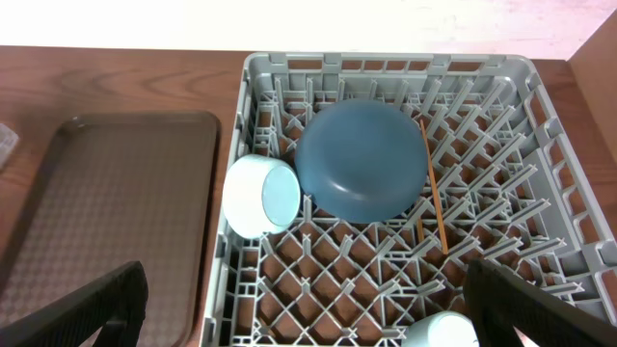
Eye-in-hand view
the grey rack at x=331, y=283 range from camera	44.8 cm
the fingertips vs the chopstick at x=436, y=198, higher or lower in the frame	lower
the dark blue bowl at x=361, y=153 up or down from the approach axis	down
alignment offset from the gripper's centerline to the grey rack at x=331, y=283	right: 3.5 cm / down: 26.1 cm
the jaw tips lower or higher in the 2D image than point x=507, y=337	higher
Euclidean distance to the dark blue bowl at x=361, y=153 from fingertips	35.1 cm
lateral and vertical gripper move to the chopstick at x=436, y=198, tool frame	right: 20.2 cm / down: 16.8 cm
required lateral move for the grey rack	right
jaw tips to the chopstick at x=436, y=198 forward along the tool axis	35.6 cm
